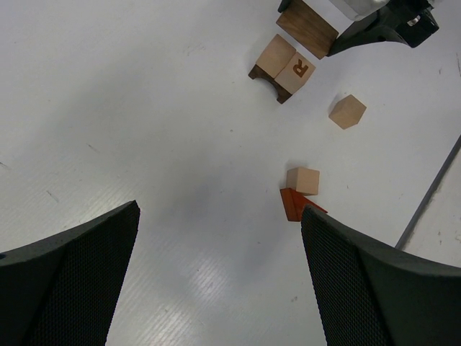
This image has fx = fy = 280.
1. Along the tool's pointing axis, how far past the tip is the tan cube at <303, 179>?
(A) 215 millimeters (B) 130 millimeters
(B) 130 millimeters
